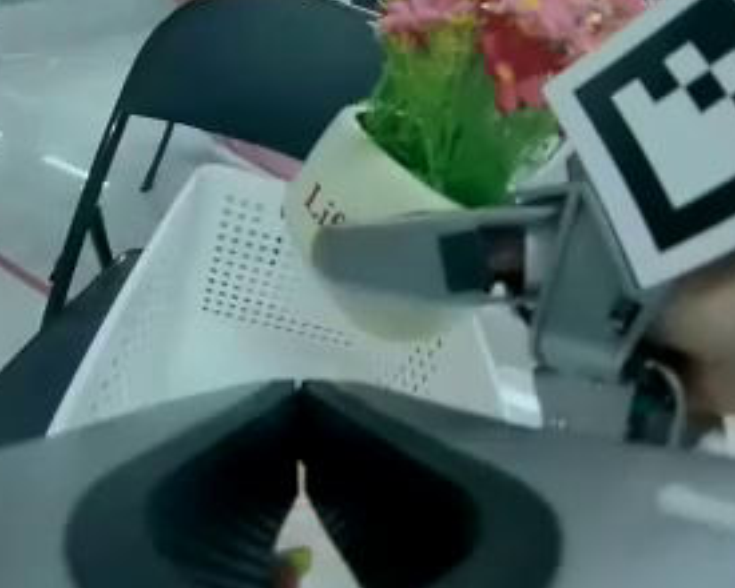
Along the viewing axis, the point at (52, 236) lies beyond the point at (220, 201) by 531 millimetres.
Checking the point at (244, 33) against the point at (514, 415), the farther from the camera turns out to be the point at (514, 415).
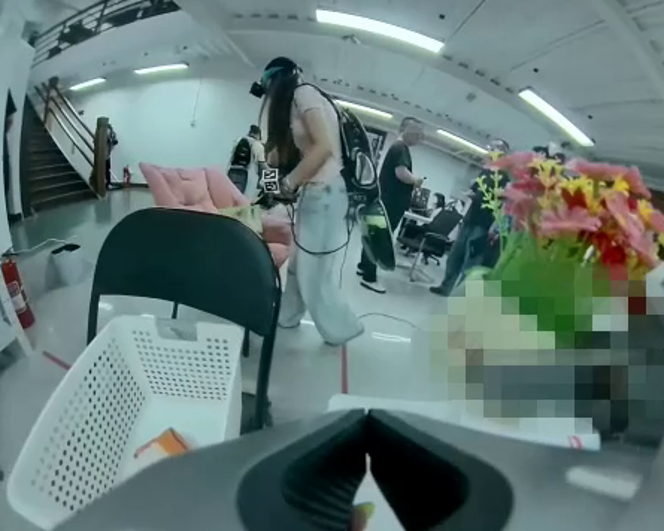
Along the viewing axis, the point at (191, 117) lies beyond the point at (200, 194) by 2268 millimetres.
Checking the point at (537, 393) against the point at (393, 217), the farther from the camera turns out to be the point at (393, 217).
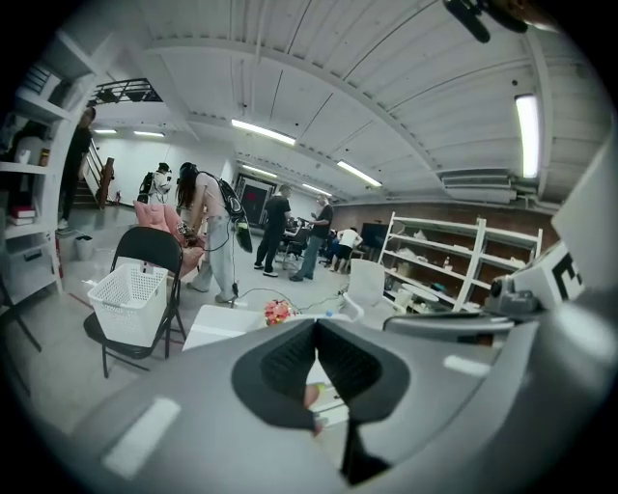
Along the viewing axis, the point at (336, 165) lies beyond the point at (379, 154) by 912 millimetres.
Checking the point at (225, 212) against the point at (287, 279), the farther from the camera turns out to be the point at (287, 279).
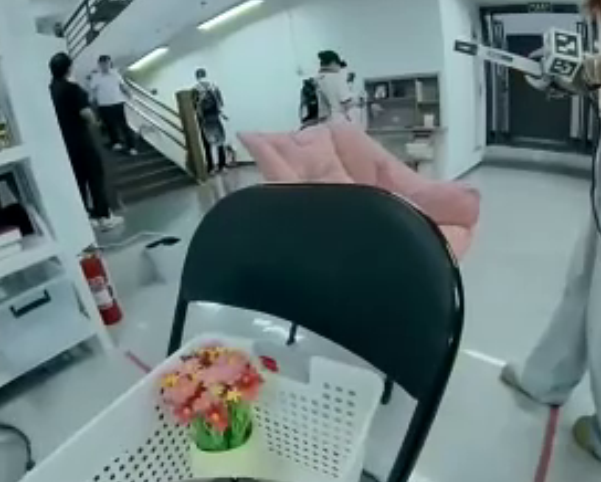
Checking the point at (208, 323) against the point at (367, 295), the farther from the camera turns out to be the point at (208, 323).
